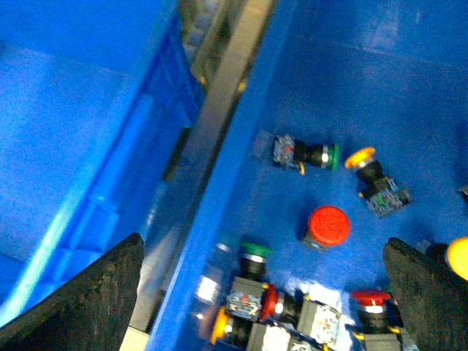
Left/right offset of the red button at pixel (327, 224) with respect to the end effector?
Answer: Approximately 7.5 centimeters to the right.
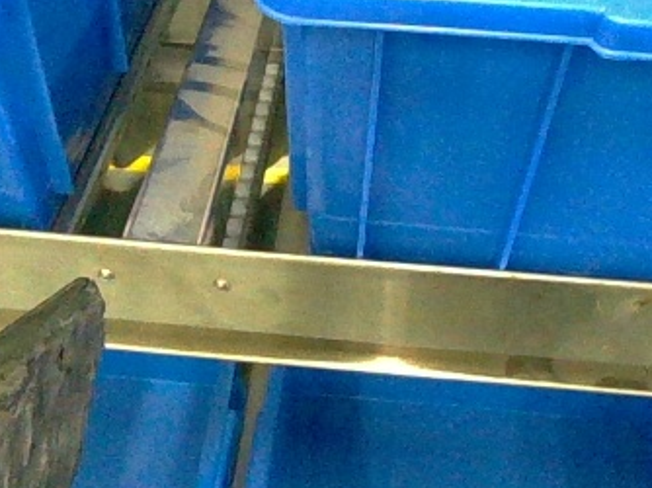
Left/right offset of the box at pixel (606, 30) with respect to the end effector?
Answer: Approximately 7.4 centimeters to the right.
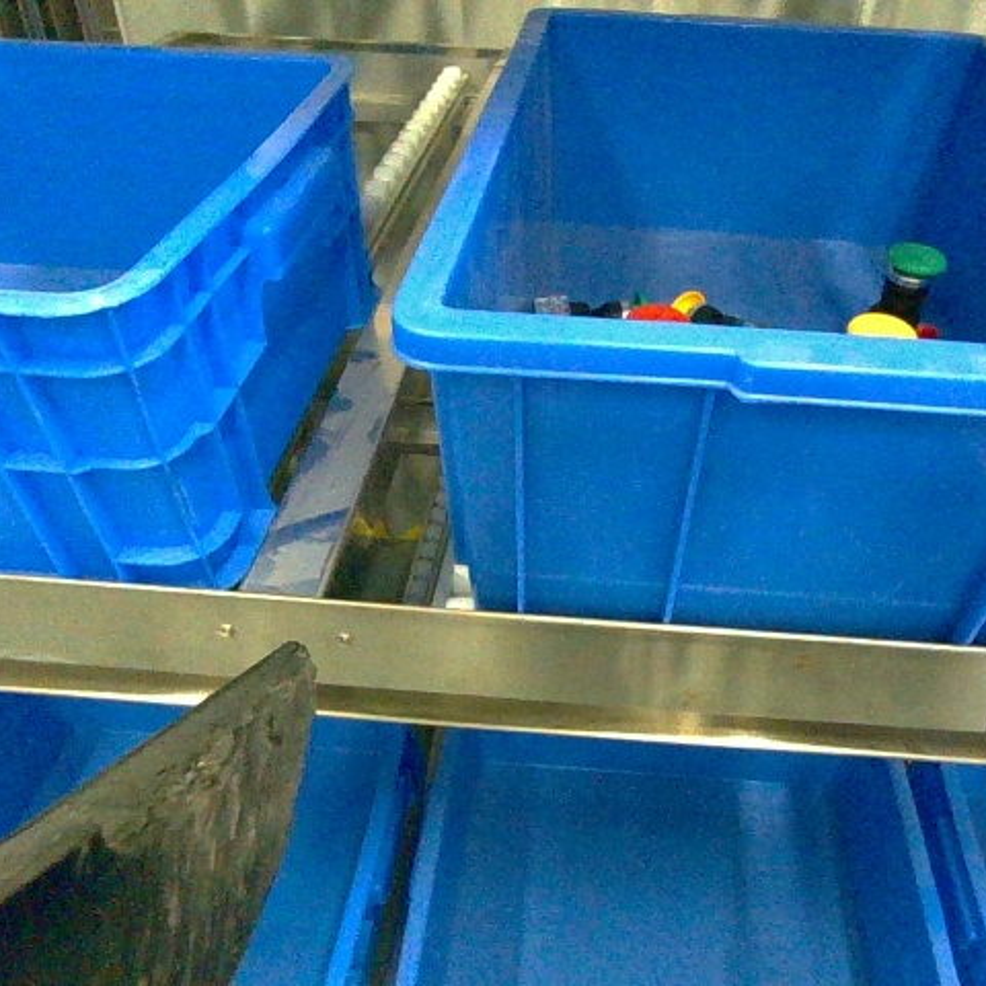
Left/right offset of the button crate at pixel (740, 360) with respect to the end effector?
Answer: Approximately 4.6 centimeters to the right.
